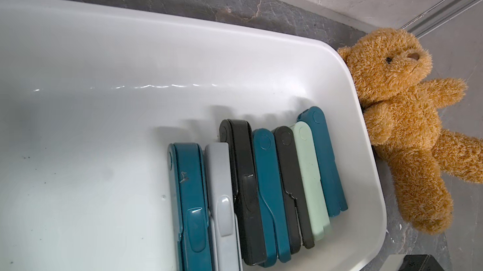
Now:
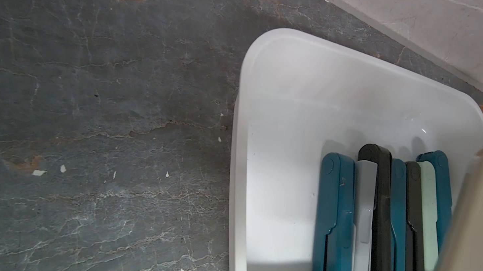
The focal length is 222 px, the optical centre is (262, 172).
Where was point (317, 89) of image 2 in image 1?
[134, 70]
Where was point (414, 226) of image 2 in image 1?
[293, 194]
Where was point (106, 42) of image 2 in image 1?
out of view
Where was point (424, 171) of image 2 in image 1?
[297, 133]
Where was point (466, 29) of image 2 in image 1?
out of view
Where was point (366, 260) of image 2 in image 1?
[233, 253]
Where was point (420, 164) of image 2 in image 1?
[292, 127]
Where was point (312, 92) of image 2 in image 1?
[130, 75]
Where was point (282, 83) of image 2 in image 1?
[75, 72]
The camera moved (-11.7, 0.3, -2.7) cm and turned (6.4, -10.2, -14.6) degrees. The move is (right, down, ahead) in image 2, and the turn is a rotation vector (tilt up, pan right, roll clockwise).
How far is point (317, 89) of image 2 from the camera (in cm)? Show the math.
Match in image 1: (134, 70)
Lens distortion: small, but non-square pixels can throw off triangulation
Depth ~ 24.8 cm
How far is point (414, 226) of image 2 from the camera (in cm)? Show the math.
Match in image 1: (293, 194)
Lens distortion: small
Corrected for the turn = (293, 194) rotated by (-6.4, 10.2, 14.6) degrees = (325, 233)
Disparity in x = 325 - 414 = -89 px
Pixels from centre = 325 - 262 = 63 px
Depth = (focal length * move right - pixels from centre * move ahead) / disparity = (222 * (-11.7) - 63 * (-2.7)) / (-89) = (-2597.4 - (-170.1)) / (-89) = -2427.3 / (-89) = 27.3 cm
